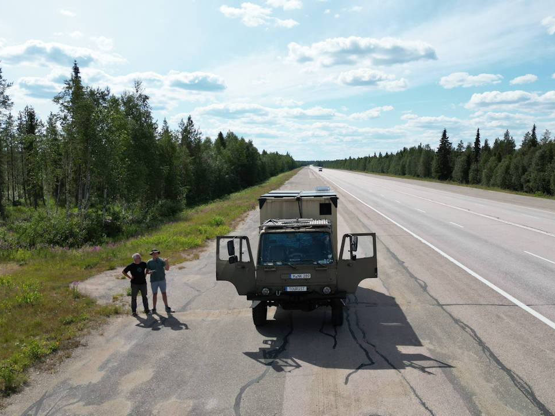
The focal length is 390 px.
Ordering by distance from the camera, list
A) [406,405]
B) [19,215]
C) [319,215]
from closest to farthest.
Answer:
1. [406,405]
2. [319,215]
3. [19,215]

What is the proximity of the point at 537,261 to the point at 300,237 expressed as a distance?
367 inches

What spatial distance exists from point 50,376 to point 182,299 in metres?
3.95

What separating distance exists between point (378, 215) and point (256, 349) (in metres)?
20.2

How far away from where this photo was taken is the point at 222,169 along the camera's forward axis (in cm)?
6583

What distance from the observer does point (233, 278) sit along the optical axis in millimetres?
7771

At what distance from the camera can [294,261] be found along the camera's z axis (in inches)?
295

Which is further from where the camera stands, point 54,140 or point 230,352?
point 54,140

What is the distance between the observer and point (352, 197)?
39.9 metres

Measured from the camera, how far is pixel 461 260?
12.6 meters

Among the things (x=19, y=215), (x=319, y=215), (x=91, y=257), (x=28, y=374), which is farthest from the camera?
(x=19, y=215)

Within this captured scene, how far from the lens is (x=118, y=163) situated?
93.0 feet

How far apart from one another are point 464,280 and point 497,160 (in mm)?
61767

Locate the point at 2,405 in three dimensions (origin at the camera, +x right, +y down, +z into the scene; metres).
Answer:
(-3.81, 2.76, 5.63)

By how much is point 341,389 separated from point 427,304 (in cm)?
414

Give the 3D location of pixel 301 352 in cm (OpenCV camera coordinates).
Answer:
(43, 254, 674)

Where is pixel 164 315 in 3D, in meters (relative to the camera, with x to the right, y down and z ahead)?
(-2.59, 2.50, 9.10)

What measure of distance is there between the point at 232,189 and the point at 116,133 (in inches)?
1978

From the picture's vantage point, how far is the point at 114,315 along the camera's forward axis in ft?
30.5

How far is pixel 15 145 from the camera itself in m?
53.5

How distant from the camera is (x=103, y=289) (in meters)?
11.3

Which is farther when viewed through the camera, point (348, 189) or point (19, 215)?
point (348, 189)
